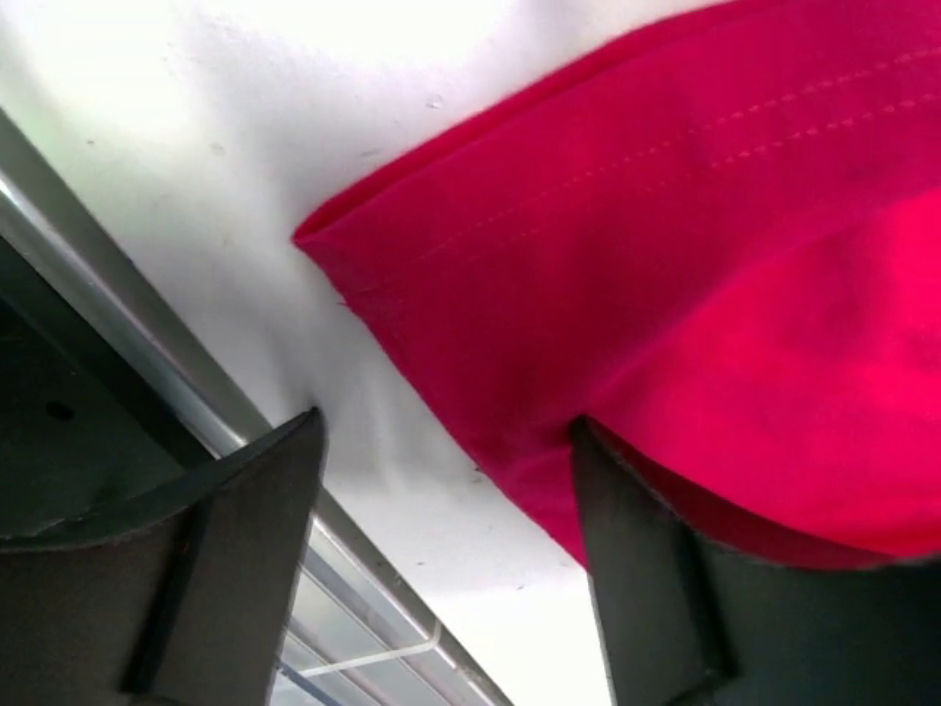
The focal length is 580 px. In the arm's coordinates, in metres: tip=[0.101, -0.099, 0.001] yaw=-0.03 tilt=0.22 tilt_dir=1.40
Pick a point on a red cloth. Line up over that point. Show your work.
Red cloth: at (678, 246)
Going straight down, the gripper lands at: (445, 425)
Error right in the image ≈ 0.047 m
Error up in the image ≈ 0.052 m
Image right, in the arm's axes = (cos(yaw), sin(yaw)) = (cos(-0.03), sin(-0.03)) = (1.000, -0.030)
Image up, in the arm's axes = (-sin(yaw), cos(yaw)) = (0.030, 1.000)
Move = error right × image right + error up × image up = 0.047 × (1.000, -0.030) + 0.052 × (0.030, 1.000) = (0.049, 0.051) m
Goal = tip + move = (0.101, -0.099) + (0.049, 0.051) = (0.150, -0.048) m
Length of the move = √(0.049² + 0.051²) = 0.071 m
Lined up to begin with (within 0.02 m)? 0.071 ≥ 0.02, so no
